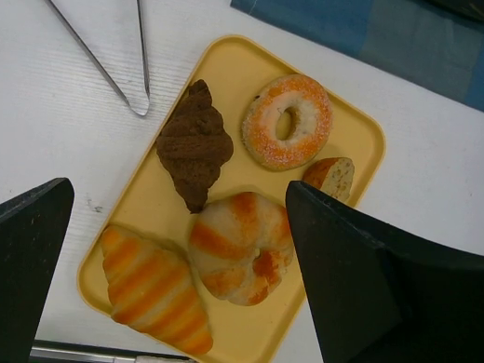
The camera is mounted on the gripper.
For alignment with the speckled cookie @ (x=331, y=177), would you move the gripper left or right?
Right.
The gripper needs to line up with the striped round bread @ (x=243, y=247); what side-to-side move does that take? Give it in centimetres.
5.1 cm right.
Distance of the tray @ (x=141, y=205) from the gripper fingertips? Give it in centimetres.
22.0 cm.
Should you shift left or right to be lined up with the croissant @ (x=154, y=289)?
Left.
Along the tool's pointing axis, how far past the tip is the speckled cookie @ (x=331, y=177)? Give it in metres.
0.114 m.
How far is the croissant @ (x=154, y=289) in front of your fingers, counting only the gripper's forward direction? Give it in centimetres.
2.4 cm.
